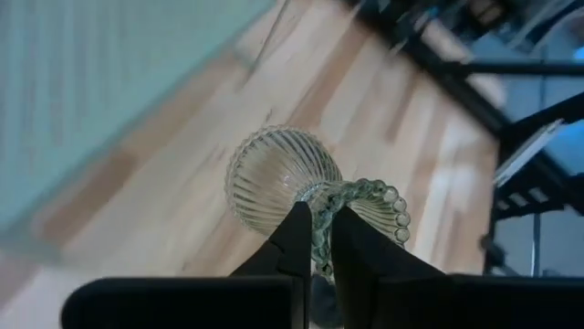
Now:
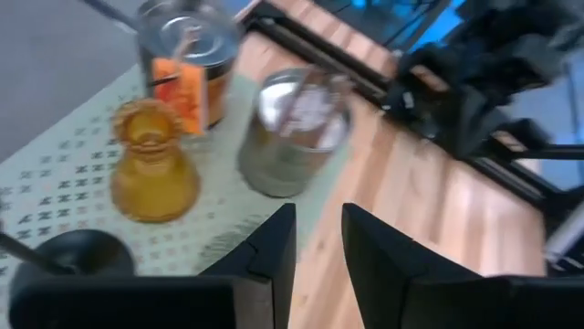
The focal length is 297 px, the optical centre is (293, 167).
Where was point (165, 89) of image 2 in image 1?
out of view
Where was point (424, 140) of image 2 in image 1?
[395, 48]
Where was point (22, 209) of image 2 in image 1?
out of view
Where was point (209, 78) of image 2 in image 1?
out of view
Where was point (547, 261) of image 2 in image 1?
[495, 183]
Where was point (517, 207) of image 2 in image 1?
[476, 136]
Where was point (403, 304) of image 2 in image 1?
on the gripper
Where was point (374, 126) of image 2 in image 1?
[343, 25]
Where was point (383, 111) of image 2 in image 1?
[355, 14]
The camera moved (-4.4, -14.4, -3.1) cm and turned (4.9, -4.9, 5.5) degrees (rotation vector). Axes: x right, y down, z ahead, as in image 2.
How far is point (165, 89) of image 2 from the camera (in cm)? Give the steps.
Match in image 1: out of view, so can't triangulate
Depth by eye: about 20.6 cm
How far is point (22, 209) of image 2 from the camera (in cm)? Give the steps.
Match in image 1: out of view, so can't triangulate
Depth by eye: about 21.0 cm
